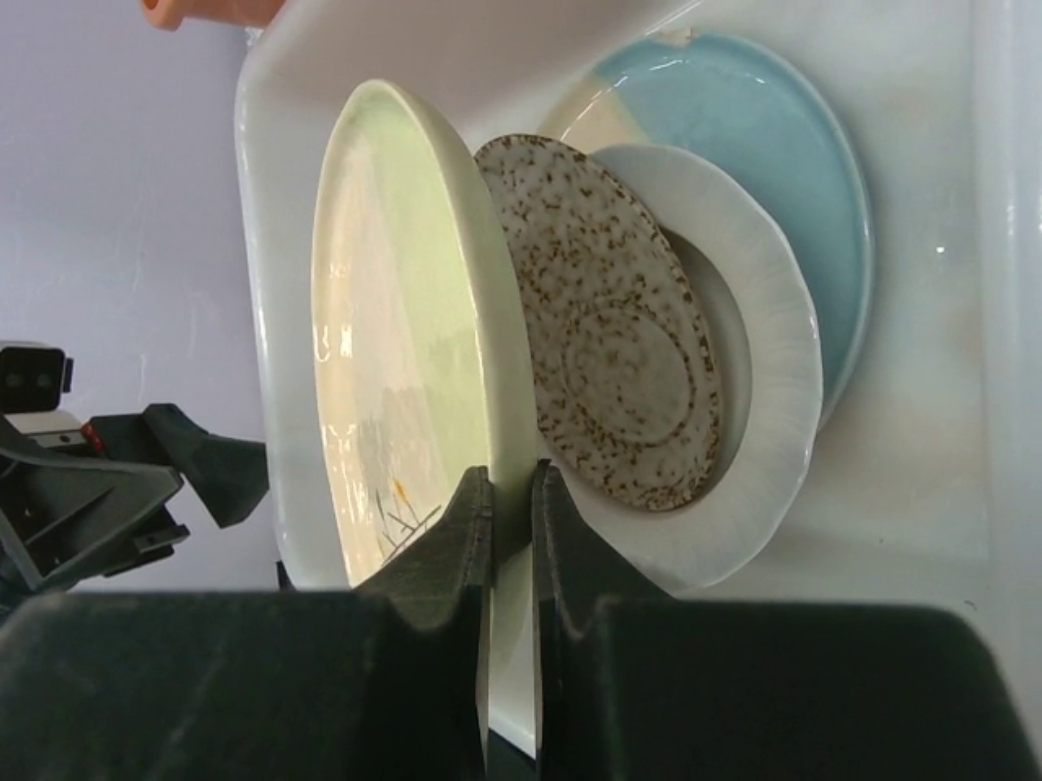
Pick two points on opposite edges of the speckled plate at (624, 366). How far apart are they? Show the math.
Real span ~ 15.5 cm
Edges: (569, 146), (654, 509)
Apparent span = sqrt((654 - 569)**2 + (509 - 146)**2) = 373 px
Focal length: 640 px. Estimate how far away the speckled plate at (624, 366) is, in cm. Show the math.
Distance = focal length * real span / apparent span = 640 * 15.5 / 373 = 26.6 cm
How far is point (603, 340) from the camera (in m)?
0.283
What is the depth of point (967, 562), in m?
0.213
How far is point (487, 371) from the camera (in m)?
0.129
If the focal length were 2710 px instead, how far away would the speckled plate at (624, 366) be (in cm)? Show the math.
Distance = focal length * real span / apparent span = 2710 * 15.5 / 373 = 112.6 cm
